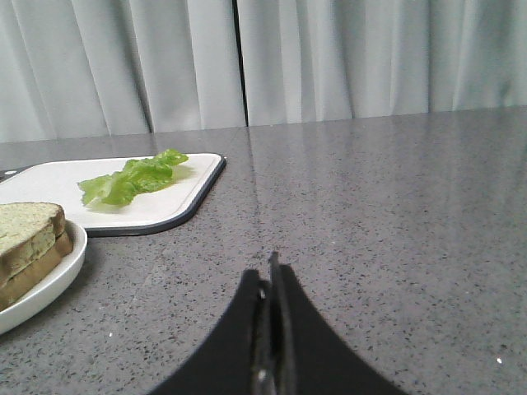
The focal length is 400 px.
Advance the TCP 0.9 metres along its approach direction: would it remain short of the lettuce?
No
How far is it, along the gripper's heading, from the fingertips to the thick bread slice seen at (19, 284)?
About 0.160 metres
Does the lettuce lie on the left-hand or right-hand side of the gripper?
Left
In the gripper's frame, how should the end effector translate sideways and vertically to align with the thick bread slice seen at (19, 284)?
0.184 metres to the left, 0.103 metres down
